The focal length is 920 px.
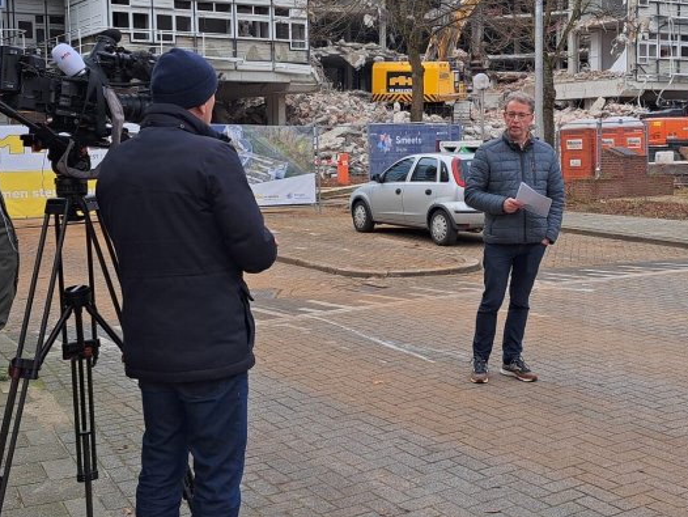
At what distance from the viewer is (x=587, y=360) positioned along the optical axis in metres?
7.41

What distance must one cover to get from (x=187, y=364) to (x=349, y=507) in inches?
70.6

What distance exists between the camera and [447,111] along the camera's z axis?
51.2 meters

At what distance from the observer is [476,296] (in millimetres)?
10889

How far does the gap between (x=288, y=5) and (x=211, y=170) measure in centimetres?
4293

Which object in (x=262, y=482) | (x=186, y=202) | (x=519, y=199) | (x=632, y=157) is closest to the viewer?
(x=186, y=202)

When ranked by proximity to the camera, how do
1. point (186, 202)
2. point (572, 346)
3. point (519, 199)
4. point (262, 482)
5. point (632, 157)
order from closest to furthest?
point (186, 202), point (262, 482), point (519, 199), point (572, 346), point (632, 157)

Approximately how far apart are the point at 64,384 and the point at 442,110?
1815 inches

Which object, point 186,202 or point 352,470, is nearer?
point 186,202

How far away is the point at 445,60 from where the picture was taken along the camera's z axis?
50927 mm

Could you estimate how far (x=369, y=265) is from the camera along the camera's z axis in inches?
523

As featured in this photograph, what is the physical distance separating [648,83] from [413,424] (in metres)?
51.4

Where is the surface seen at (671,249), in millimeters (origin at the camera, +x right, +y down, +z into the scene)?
(5778, -165, 15978)

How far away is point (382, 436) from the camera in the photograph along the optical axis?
218 inches

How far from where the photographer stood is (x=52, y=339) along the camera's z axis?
341 centimetres

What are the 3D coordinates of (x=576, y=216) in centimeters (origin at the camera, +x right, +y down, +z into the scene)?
(529, -96, 2067)

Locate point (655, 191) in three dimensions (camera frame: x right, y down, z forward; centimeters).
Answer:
(851, -182, 2461)

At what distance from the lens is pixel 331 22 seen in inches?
1274

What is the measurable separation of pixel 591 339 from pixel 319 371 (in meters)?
2.64

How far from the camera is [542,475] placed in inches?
190

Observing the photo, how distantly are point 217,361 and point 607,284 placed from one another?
9356mm

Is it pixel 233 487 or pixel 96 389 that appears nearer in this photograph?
pixel 233 487

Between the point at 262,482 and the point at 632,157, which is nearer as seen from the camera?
the point at 262,482
